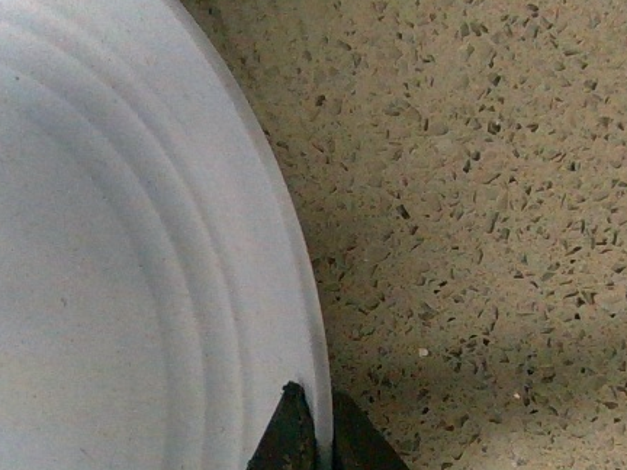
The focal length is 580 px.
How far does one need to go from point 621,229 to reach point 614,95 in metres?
0.027

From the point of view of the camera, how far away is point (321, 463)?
83 mm

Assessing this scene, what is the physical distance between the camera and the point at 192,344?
0.385 feet

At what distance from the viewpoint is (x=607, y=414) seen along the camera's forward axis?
12.1cm

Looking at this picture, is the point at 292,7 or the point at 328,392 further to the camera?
the point at 292,7

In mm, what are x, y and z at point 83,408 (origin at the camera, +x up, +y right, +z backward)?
(-37, -49, -118)

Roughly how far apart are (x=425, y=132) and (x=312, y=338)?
0.056 meters

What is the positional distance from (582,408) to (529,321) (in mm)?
21

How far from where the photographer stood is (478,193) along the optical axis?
0.127m

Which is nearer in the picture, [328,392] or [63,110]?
[328,392]

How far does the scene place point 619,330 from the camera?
0.122 m

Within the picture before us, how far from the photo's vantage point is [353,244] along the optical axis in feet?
0.414

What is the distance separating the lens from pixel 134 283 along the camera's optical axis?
0.391 feet

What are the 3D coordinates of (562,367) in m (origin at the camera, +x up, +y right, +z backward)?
(-0.028, 0.051, -0.123)

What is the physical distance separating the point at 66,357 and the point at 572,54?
124mm

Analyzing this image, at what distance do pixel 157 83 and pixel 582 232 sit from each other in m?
0.091

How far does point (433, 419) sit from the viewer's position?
123 mm

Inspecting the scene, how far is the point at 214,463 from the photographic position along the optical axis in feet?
0.373

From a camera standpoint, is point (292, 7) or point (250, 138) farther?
point (292, 7)

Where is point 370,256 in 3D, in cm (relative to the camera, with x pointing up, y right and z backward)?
(-0.5, 1.2, -12.6)

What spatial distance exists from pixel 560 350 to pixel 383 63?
71 millimetres
